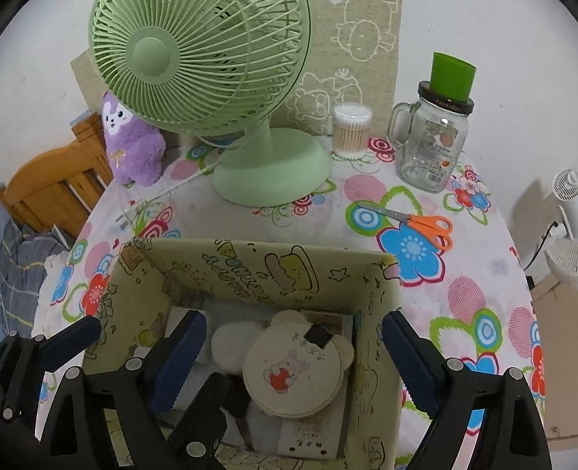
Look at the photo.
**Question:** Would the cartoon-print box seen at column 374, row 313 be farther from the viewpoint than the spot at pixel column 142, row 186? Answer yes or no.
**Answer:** No.

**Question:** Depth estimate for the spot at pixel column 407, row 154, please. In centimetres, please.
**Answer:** Roughly 28.0 cm.

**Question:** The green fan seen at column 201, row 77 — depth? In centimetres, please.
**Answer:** Roughly 13.8 cm.

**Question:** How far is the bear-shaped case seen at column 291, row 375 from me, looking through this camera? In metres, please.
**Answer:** Roughly 0.148 m.

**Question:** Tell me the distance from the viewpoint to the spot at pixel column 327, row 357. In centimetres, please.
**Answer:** Roughly 15.3 cm.

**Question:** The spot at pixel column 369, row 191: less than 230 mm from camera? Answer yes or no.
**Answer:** No.

